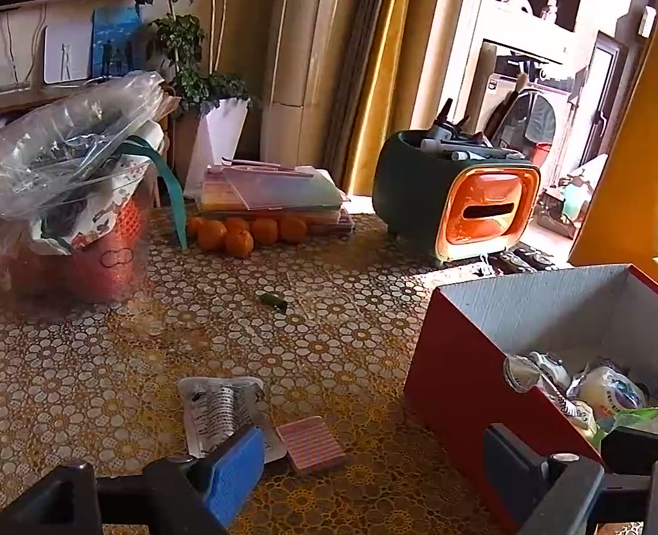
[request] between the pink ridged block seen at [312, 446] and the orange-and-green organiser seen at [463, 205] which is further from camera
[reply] the orange-and-green organiser
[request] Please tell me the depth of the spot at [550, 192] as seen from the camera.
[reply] 230.1cm
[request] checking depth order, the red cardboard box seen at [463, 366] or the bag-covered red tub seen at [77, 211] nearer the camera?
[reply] the red cardboard box
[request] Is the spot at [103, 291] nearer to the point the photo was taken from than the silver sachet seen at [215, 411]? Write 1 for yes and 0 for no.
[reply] 0
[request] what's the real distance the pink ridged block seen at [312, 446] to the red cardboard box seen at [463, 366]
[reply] 12.6cm
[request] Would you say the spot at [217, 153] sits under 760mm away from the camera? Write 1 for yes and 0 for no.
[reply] 0
